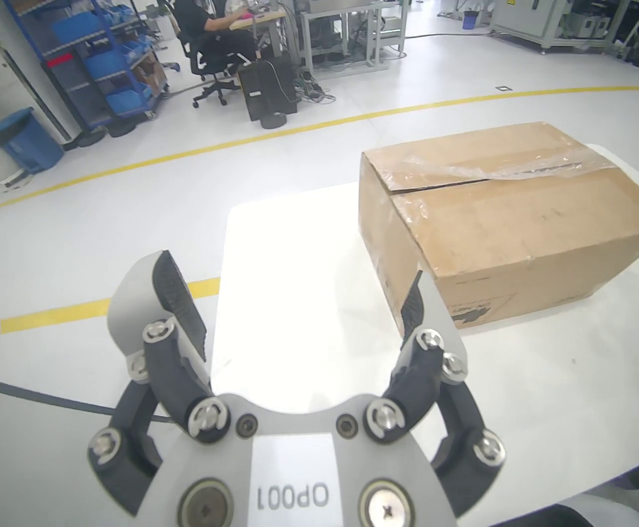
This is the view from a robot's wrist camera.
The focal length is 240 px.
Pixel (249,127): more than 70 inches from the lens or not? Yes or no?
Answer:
Yes
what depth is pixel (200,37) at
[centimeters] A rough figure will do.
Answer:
Around 227 centimeters
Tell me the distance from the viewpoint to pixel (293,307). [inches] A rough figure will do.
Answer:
Around 16 inches
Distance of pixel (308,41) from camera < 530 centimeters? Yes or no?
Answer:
Yes
